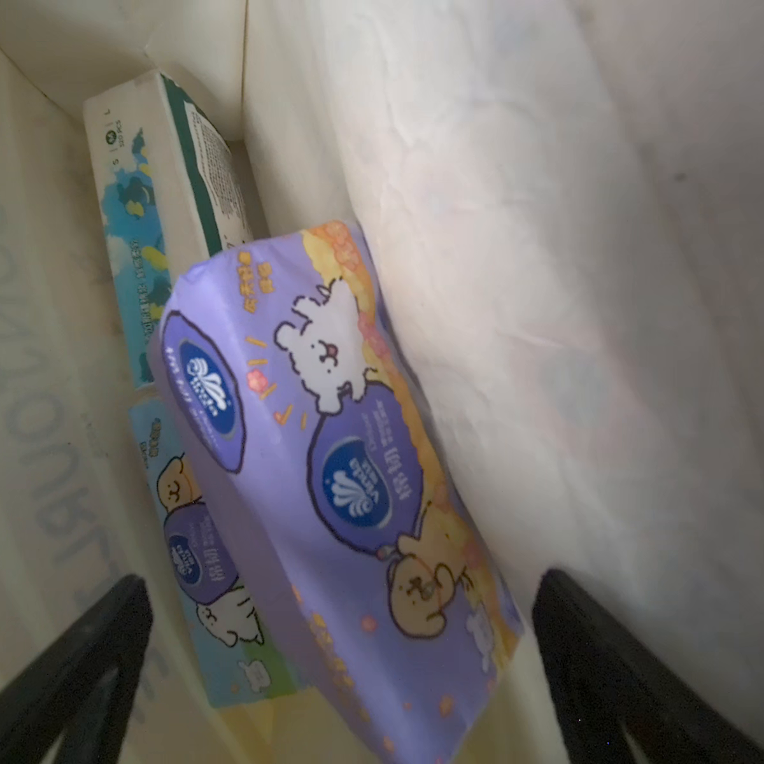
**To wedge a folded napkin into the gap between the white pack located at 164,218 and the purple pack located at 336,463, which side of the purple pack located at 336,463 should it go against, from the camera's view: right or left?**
left

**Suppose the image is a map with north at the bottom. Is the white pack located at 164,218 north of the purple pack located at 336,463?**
no

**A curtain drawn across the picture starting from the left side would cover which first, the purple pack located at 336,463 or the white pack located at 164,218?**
the white pack

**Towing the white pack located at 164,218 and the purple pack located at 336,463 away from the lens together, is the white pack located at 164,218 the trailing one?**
no

